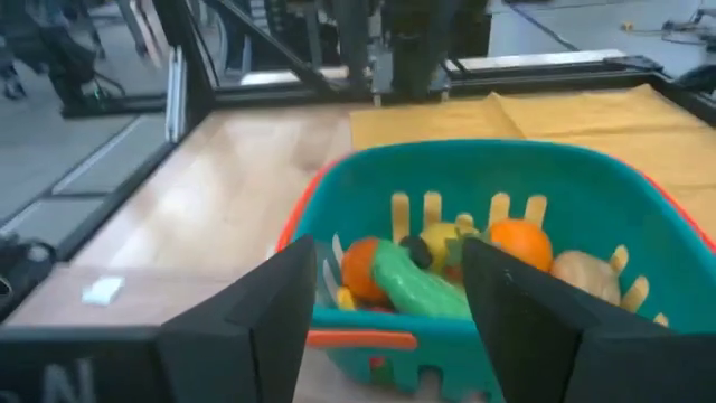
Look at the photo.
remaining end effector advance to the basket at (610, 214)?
approximately 13.2 centimeters
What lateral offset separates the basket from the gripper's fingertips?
16.2 centimeters to the right
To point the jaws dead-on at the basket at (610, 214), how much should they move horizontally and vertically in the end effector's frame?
16.2 centimeters to the right; 4.1 centimeters down
